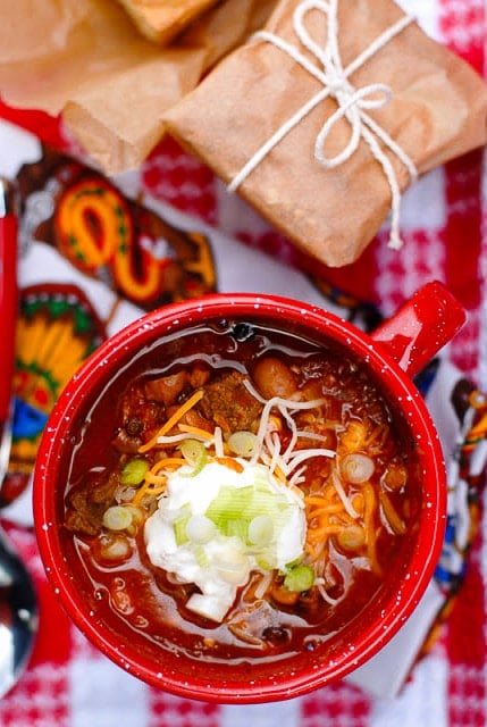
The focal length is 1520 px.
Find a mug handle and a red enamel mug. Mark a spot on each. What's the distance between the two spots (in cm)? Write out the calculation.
Mug handle: at (421, 327), depth ≈ 35.5 cm
Red enamel mug: at (353, 629), depth ≈ 36.1 cm
Difference across the image ≈ 7.3 cm
Depth difference = 36.1 - 35.5 = 0.6 cm
Total distance = sqrt(difference across the image^2 + depth difference^2) = sqrt(7.3^2 + 0.6^2) = 7.3 cm
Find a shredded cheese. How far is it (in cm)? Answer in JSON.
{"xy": [173, 420], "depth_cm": 36.6}
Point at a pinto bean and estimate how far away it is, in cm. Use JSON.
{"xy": [274, 378], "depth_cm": 36.9}
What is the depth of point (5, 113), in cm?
42.9
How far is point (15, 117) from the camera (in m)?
0.43
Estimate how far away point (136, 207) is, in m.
0.43
